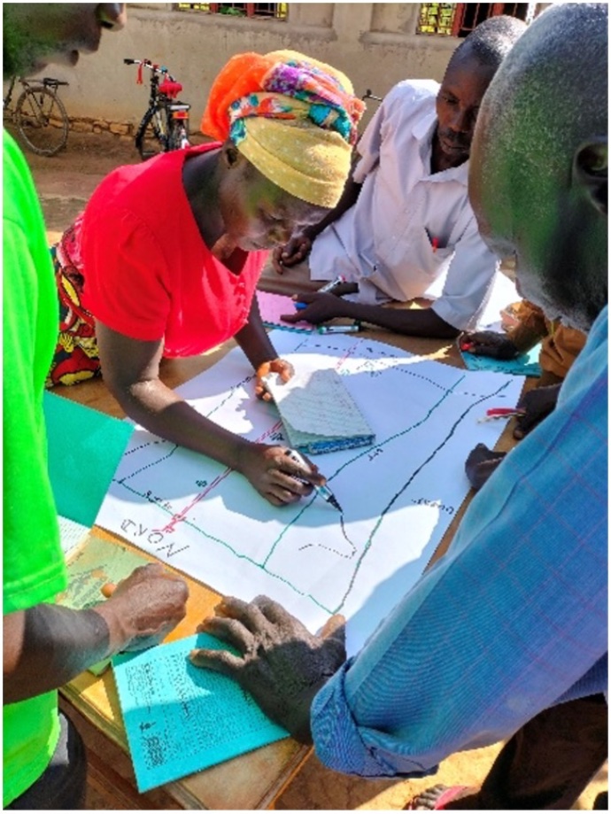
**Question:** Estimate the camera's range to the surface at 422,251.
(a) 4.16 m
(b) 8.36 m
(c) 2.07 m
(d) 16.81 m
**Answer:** (c) 2.07 m

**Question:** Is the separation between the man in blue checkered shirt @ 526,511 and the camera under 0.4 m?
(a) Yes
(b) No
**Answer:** (b) No

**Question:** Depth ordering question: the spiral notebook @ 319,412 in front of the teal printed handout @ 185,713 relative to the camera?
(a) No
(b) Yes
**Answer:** (a) No

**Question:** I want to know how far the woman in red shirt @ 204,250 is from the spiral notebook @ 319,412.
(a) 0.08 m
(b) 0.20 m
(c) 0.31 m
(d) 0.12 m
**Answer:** (c) 0.31 m

